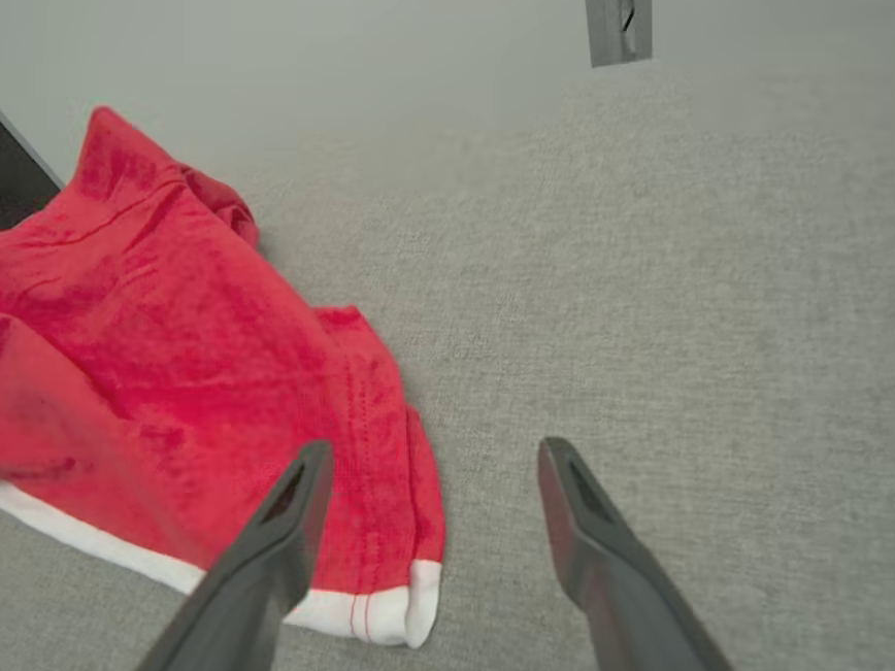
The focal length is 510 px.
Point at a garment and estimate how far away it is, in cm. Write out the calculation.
Pixel: (83, 357)
Opposite edges: (73, 545), (261, 256)
Span in the image = √((261 - 73)² + (545 - 256)²) = 345 px
True span ≈ 13.4 cm
Distance = focal length × true span / span in the image = 510 × 13.4 / 345 = 19.8 cm
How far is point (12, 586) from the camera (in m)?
0.198
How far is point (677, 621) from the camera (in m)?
0.065
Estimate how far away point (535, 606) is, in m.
0.126
